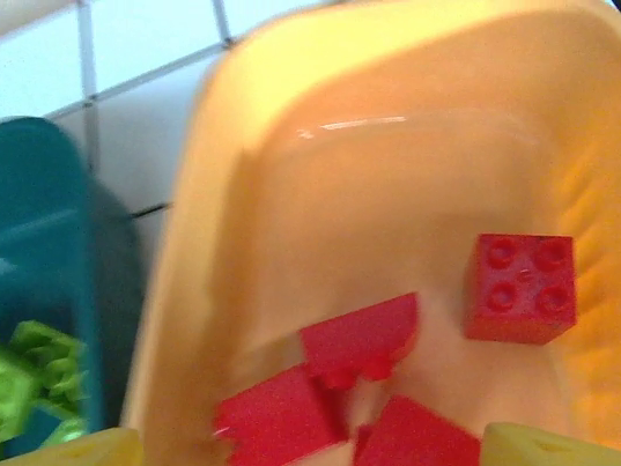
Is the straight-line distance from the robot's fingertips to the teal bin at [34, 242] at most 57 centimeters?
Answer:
yes
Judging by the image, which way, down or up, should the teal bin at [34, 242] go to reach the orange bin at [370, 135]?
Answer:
up
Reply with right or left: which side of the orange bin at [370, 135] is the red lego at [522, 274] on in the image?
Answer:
right
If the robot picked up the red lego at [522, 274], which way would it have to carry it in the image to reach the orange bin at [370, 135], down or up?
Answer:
up
